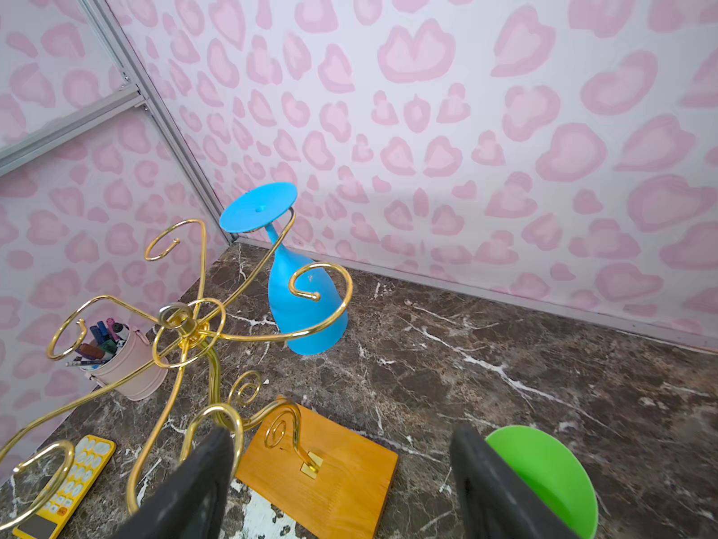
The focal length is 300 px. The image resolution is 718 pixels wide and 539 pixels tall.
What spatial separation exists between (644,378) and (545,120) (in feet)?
1.150

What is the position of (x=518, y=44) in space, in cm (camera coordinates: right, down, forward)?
(17.7, -23.5, 35.1)

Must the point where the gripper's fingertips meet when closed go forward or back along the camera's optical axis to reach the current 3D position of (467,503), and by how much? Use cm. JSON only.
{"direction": "back", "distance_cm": 2.7}

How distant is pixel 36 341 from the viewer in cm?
55.9

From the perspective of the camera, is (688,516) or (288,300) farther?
(688,516)

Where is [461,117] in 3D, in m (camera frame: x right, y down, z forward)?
(0.139, -0.195, 0.424)

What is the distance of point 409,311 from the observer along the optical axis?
581mm

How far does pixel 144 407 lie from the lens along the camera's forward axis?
55.1 centimetres

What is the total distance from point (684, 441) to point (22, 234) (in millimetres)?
1051

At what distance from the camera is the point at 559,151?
40.1 cm

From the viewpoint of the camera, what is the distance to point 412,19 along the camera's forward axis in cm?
37.7

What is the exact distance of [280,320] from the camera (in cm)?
33.2

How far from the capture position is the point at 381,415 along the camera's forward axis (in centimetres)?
46.3

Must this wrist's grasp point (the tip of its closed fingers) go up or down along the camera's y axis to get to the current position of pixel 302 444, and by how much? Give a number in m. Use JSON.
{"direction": "down", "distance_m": 0.190}

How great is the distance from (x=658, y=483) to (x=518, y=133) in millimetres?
414

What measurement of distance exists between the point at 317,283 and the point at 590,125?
1.183ft

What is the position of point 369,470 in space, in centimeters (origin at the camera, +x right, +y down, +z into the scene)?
(1.2, 24.9, 39.8)

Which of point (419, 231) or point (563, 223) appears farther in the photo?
point (419, 231)

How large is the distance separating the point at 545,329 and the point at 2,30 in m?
0.999

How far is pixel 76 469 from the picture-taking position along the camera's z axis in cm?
48.0

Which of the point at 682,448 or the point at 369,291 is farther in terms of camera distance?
the point at 369,291

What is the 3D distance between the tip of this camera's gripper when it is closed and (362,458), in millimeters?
368

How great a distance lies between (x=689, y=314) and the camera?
1.519 ft

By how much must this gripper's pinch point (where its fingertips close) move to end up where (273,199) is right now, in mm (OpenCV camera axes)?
(-72, -111, 178)

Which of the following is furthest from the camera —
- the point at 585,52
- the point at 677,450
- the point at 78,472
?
the point at 78,472

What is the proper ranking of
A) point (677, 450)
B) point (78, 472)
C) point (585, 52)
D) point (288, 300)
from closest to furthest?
point (288, 300), point (585, 52), point (677, 450), point (78, 472)

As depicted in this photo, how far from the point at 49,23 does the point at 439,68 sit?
0.684 m
